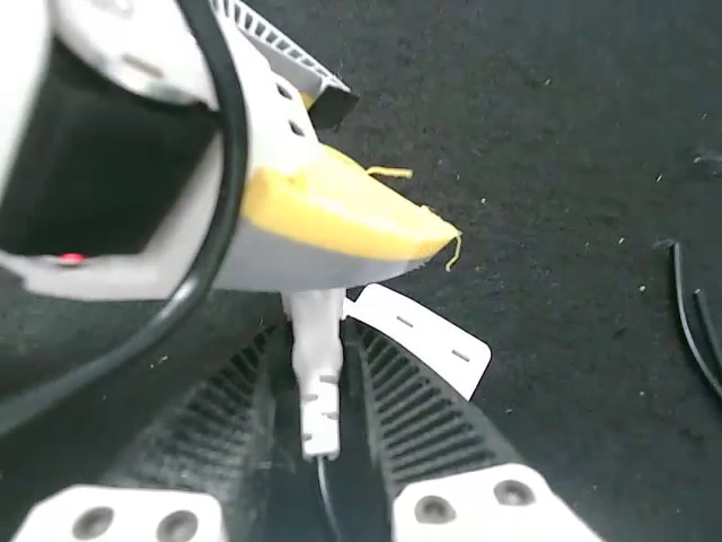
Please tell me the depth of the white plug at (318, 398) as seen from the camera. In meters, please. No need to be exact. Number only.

0.12

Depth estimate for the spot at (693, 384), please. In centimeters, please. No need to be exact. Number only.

20

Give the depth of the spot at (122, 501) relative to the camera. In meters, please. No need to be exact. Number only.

0.07

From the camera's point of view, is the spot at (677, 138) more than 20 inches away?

Nope.

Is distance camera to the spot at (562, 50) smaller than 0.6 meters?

Yep.

